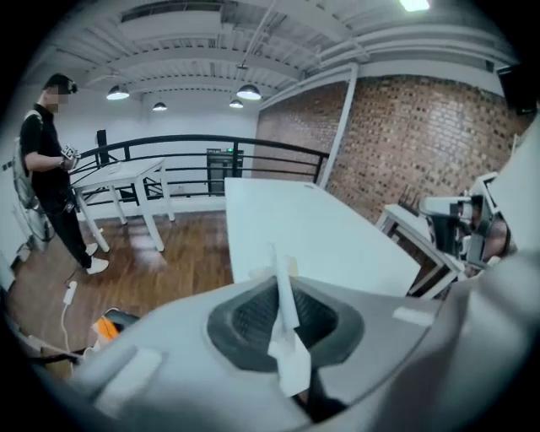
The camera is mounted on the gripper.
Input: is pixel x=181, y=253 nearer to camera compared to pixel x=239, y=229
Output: nope
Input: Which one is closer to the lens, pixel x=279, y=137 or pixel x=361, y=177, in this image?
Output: pixel x=361, y=177
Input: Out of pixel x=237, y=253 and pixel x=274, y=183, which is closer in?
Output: pixel x=237, y=253
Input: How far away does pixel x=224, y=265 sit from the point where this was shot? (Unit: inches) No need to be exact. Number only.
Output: 40
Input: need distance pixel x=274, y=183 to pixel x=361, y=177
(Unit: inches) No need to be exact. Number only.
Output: 58
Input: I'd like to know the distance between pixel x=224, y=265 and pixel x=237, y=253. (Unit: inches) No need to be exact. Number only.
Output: 36
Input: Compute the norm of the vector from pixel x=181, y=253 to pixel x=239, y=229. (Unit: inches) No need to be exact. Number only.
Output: 42
